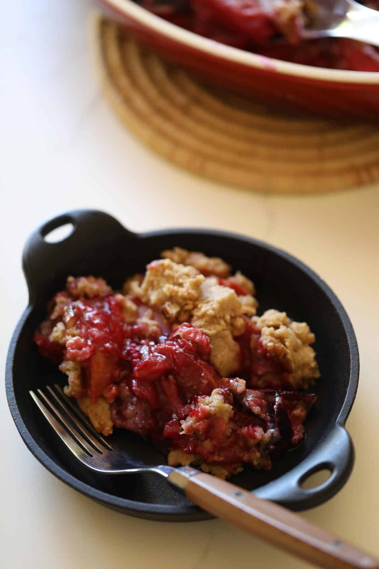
Estimate the physical length of the dessert portion seen at (184, 363) from the picture. Answer in a sentence.
Along its longest axis, the dessert portion seen at (184, 363) measures 13.1 cm.
what's the real distance the dessert portion seen at (184, 363) to the fork tines seen at (70, 424)
Answer in a sentence.
distance from the dessert portion seen at (184, 363) to the fork tines seen at (70, 424) is roughly 6.0 cm
